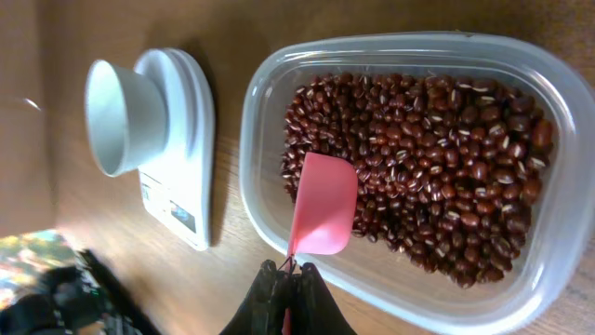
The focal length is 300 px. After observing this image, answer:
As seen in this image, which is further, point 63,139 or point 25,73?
point 25,73

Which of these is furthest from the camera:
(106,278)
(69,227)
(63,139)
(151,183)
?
(69,227)

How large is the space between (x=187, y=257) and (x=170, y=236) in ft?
0.16

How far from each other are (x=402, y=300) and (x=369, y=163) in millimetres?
71

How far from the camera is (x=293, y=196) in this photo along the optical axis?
0.665ft

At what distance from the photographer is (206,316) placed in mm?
388

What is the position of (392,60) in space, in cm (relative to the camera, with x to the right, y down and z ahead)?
(4.3, -4.7, 13.2)

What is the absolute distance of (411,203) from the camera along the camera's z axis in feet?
0.54

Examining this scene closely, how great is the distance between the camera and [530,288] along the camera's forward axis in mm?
100

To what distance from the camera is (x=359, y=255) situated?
0.541 feet

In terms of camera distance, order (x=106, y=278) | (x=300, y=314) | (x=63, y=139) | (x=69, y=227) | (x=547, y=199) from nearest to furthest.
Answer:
(x=300, y=314), (x=547, y=199), (x=106, y=278), (x=63, y=139), (x=69, y=227)

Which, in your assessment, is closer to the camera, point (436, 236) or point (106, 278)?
point (436, 236)

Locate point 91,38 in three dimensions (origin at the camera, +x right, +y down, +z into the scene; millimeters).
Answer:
(-394, -249, 579)

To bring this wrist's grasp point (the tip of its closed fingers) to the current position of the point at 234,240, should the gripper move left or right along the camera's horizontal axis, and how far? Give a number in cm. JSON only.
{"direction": "left", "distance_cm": 6.6}

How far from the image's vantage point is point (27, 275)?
228.7 cm

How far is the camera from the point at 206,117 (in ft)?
1.02

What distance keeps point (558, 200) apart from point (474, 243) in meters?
0.05

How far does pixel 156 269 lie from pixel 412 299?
0.45 metres

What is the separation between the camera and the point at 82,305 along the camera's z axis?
56.5cm

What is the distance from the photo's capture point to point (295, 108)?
0.19 metres

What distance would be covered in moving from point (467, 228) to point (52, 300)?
71.0 cm

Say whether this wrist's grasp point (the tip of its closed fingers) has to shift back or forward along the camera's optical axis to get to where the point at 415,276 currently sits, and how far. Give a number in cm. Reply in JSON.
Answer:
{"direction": "forward", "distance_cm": 5.2}

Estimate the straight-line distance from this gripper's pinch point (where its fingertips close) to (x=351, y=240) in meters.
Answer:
0.09

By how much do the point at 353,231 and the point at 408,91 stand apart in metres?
0.08

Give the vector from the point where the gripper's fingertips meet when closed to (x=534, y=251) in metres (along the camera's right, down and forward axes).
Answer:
(0.082, -0.006, 0.008)

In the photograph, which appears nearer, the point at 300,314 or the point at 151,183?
the point at 300,314

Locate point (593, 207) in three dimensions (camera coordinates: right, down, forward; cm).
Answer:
(8.8, 1.2, 8.8)
